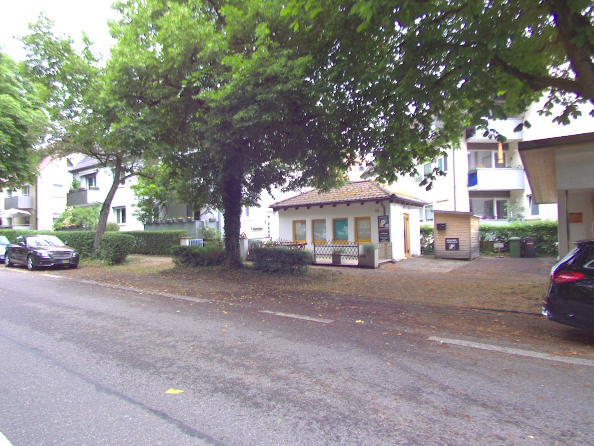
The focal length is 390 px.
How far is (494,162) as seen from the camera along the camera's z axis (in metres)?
23.6

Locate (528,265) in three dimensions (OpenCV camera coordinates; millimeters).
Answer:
(8480, 1511, 15015)

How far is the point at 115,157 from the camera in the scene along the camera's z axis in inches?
666

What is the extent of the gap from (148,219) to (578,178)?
2223 cm

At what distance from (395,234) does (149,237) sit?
44.5 ft

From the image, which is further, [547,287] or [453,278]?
[453,278]

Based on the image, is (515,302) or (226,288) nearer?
(515,302)

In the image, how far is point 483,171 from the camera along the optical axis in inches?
869

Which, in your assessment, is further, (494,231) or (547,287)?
(494,231)

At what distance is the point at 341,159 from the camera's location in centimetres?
1286

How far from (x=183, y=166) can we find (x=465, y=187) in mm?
16613

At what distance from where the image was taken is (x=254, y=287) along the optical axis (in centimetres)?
1067

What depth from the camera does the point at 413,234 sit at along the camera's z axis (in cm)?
1997

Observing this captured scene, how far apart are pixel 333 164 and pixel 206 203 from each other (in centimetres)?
519

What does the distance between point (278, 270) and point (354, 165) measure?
432 centimetres

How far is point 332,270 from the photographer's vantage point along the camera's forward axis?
14594 mm

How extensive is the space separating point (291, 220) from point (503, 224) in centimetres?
1169

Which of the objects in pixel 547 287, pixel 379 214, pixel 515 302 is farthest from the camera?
pixel 379 214

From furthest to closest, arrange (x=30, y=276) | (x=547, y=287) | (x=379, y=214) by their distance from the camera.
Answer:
(x=379, y=214) > (x=30, y=276) > (x=547, y=287)

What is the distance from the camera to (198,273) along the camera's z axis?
12.7m

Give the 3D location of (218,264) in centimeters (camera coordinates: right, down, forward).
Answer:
(-275, 139, 1341)

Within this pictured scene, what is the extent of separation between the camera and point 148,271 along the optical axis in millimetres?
14737

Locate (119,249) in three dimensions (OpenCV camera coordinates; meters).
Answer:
(-7.76, 1.10, 16.54)
